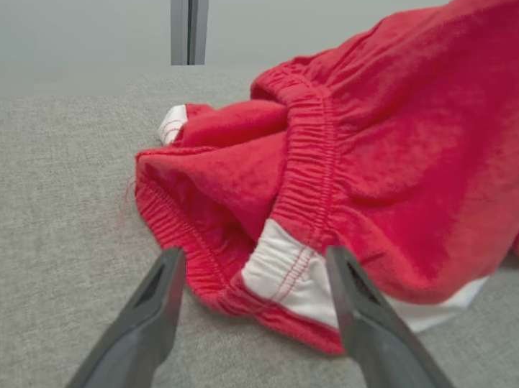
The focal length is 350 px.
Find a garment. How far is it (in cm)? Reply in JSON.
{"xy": [387, 149], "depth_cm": 12.5}
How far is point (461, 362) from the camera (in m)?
0.141
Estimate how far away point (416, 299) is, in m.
0.119
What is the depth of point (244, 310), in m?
0.121
